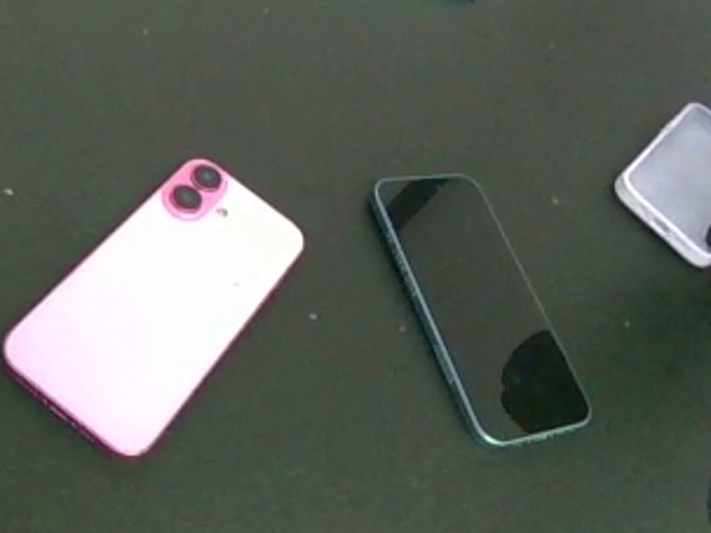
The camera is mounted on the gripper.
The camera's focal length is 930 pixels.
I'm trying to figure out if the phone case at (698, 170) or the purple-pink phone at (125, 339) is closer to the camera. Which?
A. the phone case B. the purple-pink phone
B
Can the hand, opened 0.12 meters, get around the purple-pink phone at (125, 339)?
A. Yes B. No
A
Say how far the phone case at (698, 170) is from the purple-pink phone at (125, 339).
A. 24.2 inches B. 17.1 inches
B
